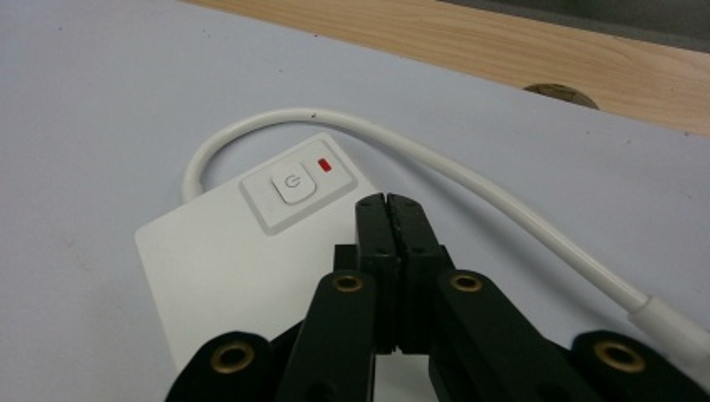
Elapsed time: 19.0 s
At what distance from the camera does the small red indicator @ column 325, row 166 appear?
13.9cm
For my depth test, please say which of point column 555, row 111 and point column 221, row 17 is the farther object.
point column 221, row 17
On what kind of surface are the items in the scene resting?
The items rest on a flat, pale grey surface, with a light wood-grain area beyond it.
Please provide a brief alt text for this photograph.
A black gripper is positioned over a white device with a power button and an attached cable.
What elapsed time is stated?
19.0 s
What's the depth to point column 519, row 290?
13.4cm
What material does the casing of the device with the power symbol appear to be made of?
Smooth, rigid plastic
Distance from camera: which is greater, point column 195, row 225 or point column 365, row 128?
point column 365, row 128
